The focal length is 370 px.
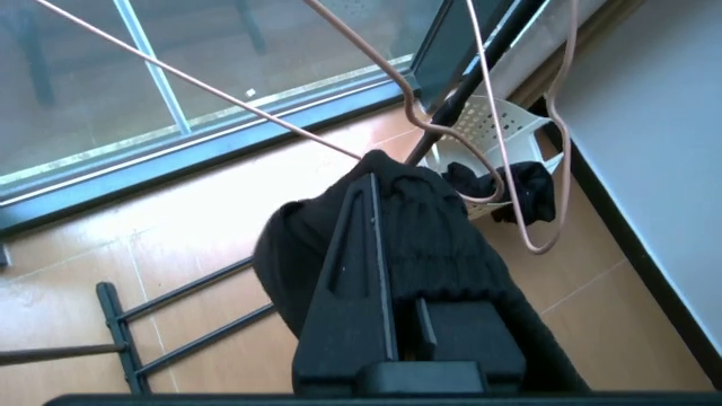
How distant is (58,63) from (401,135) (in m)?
1.078

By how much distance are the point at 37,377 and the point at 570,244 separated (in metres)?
1.803

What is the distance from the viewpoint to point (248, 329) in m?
1.124

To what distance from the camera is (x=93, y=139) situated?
41.45 inches

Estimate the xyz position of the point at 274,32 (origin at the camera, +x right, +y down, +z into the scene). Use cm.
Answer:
(-22.5, -47.2, 100.4)

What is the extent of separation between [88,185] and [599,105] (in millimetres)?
1820

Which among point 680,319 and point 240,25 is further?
point 680,319

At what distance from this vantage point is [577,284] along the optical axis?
1389 millimetres

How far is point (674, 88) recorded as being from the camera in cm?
114.8

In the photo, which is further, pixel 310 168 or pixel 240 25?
pixel 310 168

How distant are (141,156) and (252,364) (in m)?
0.754

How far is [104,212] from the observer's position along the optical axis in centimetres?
116.9

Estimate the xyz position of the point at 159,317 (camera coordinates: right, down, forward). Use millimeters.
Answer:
(-588, 338, 1092)

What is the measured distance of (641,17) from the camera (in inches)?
44.92

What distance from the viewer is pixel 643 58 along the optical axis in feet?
3.915

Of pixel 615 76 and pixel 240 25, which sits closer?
pixel 240 25

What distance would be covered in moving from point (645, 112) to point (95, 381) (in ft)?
6.307

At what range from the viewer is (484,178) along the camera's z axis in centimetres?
133.3

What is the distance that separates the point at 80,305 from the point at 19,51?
2.299 feet

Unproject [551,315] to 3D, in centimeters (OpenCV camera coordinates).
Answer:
(70.2, 40.2, 132.2)

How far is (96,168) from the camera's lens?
1.149 m
